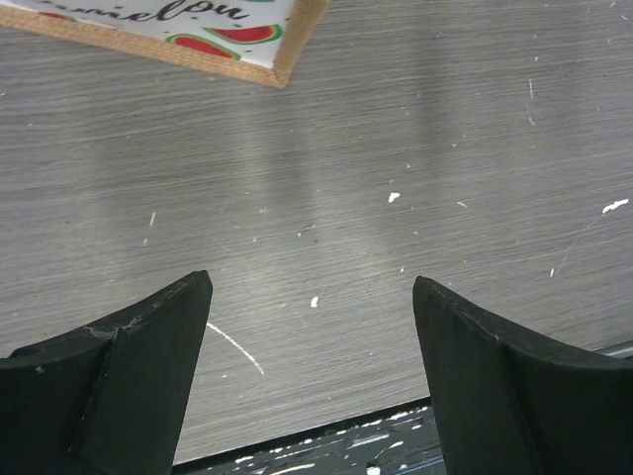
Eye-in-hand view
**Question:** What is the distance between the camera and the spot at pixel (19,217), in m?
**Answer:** 0.254 meters.

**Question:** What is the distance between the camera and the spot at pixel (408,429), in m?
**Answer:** 0.362 meters.

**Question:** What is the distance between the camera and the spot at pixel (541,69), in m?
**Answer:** 0.327 meters.

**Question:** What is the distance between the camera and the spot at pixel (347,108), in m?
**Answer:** 0.294 meters.

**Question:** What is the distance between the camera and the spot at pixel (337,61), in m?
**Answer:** 0.286 meters.

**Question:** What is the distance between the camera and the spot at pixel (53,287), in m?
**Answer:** 0.267 meters.

